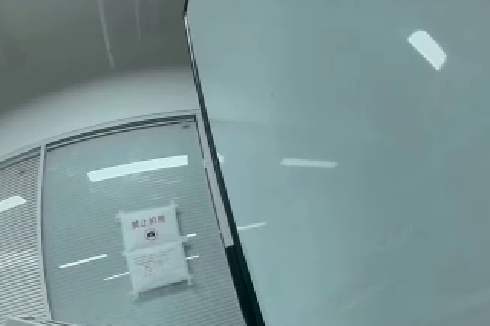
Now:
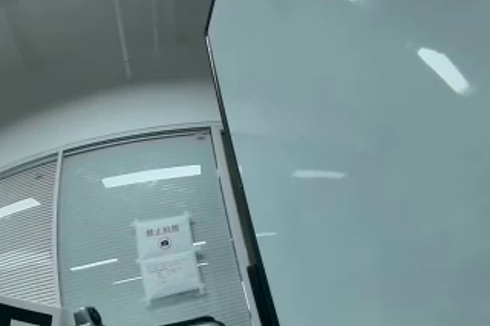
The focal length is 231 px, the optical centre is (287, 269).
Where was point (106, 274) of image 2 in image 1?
[93, 271]
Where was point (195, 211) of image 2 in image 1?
[181, 202]
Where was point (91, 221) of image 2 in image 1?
[75, 216]
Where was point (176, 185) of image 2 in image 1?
[162, 177]
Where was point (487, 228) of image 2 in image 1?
[484, 170]
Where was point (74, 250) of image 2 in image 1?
[60, 247]
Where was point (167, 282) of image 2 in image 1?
[154, 274]
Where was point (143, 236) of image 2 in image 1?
[128, 228]
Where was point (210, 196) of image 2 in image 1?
[197, 186]
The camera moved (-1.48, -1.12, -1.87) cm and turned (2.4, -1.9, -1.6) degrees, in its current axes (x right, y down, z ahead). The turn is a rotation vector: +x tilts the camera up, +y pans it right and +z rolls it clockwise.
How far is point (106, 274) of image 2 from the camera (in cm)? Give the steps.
Match in image 1: (93, 271)
Lens distortion: too large to triangulate
Depth ≈ 108.0 cm
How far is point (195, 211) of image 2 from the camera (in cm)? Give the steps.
Match in image 1: (181, 202)
Lens distortion: too large to triangulate
Depth ≈ 129.9 cm
